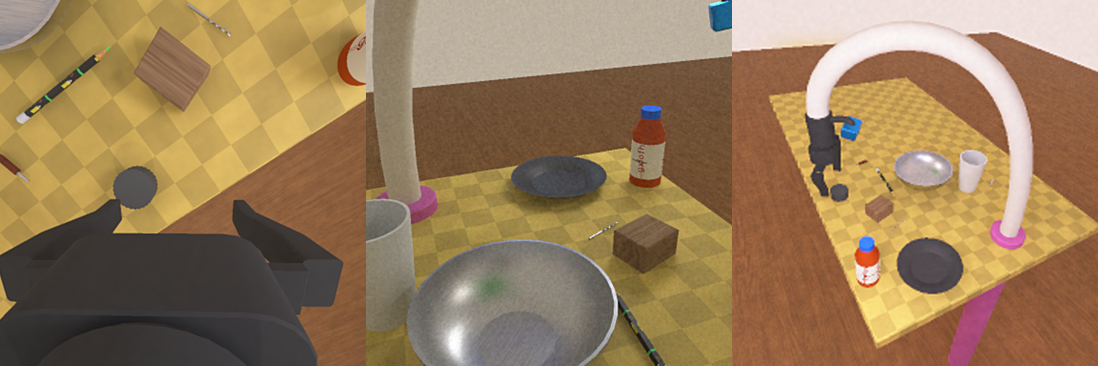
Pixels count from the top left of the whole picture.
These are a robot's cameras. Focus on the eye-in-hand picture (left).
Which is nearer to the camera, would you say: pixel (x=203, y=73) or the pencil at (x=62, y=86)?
Pixel (x=203, y=73).

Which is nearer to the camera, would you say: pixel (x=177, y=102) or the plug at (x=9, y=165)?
Pixel (x=177, y=102).

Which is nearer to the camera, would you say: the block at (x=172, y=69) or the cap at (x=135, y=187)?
The block.

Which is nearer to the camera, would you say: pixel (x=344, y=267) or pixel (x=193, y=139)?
Pixel (x=193, y=139).

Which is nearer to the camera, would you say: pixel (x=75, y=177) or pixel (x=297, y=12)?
Pixel (x=297, y=12).

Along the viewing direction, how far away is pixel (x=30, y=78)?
~24.6 centimetres.

